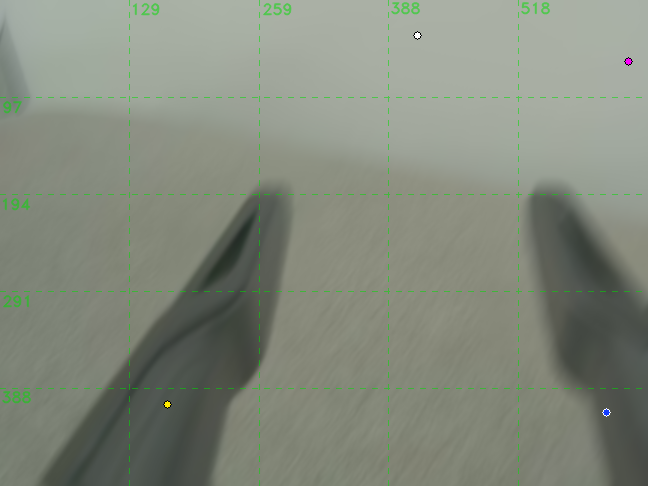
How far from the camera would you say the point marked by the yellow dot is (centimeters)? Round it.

7 cm.

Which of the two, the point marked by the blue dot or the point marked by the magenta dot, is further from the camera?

The point marked by the magenta dot.

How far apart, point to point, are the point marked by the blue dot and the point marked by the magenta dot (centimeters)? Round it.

45 cm.

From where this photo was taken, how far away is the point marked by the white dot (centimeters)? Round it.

54 cm.

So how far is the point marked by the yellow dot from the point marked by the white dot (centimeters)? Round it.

52 cm.

